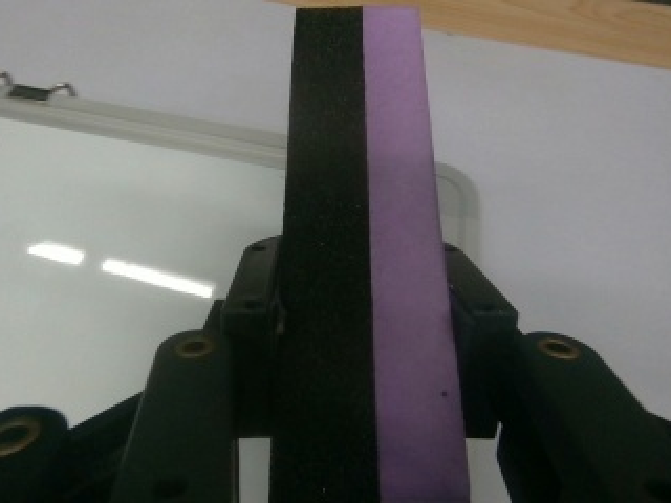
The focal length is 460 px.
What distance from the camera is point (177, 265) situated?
16.6 cm

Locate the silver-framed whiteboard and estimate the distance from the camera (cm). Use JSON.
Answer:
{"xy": [17, 315], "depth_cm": 15.1}

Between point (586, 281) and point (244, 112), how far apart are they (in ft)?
0.550

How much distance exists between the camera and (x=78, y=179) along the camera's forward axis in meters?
0.179

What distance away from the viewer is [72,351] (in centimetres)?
14.7

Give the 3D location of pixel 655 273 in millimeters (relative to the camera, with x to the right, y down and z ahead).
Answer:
(131, 9, 196)

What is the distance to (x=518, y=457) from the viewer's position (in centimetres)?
6.6

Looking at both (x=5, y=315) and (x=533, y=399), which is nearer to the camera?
(x=533, y=399)

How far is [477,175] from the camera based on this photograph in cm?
21.2

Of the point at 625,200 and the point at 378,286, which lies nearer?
the point at 378,286

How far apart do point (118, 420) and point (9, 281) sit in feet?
0.413

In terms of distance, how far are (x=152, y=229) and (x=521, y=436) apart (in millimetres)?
148

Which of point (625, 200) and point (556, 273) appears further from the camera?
point (625, 200)

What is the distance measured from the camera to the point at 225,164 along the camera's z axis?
189 millimetres

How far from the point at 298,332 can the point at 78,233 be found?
0.131 metres

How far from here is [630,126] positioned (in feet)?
0.780

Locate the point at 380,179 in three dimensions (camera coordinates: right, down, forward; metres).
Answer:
(0.009, -0.014, 0.090)

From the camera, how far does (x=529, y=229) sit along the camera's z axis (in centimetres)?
20.1
